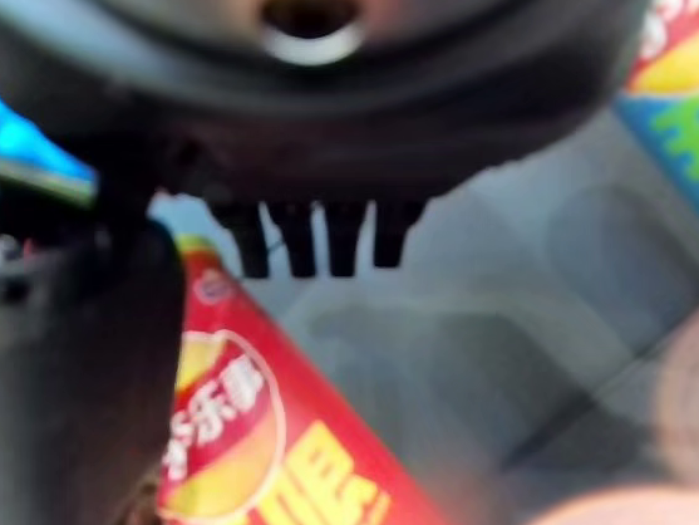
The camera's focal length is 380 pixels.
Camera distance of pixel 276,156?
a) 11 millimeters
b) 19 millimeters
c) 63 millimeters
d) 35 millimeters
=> c
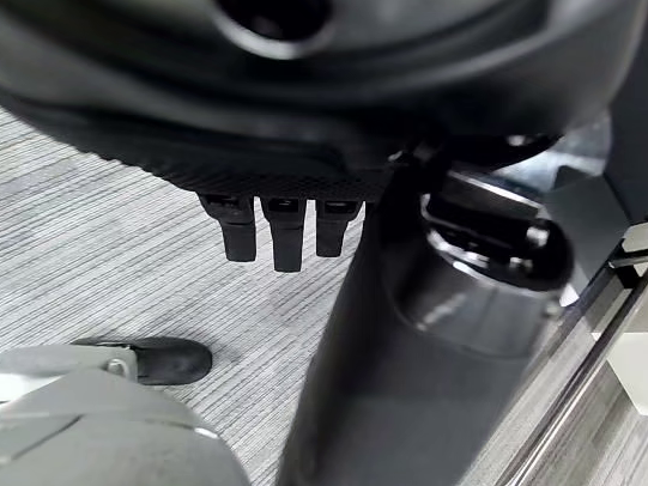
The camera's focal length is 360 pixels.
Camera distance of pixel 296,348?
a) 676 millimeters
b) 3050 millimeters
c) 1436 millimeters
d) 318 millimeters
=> a
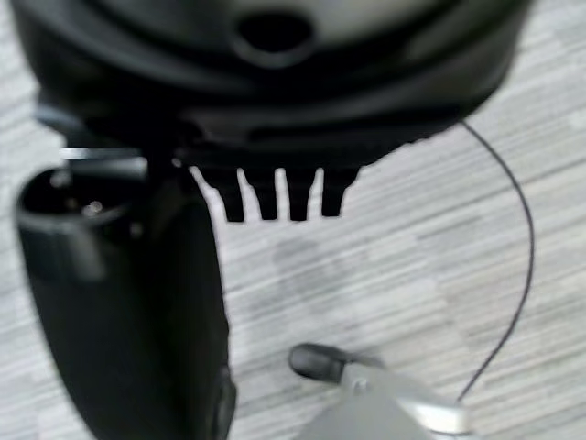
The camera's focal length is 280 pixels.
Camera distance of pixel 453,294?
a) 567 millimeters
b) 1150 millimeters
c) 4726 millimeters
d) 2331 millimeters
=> a
